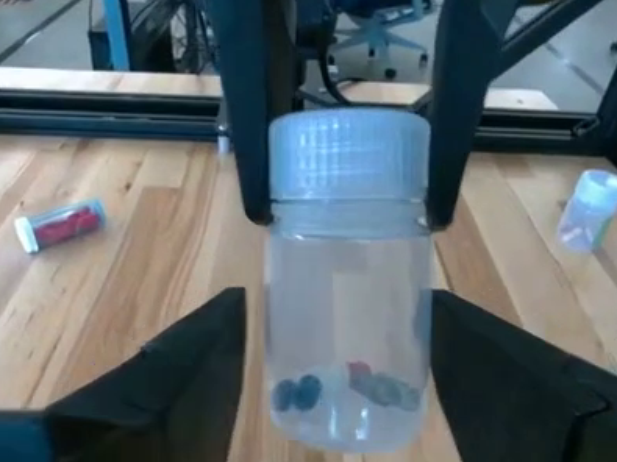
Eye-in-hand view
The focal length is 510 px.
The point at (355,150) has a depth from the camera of 9.1 centimetres.
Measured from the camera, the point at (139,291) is 35.7 centimetres away.
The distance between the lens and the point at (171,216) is 42.7 centimetres.
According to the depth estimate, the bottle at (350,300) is 9.4 centimetres from the camera.
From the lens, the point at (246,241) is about 40.6 centimetres away.
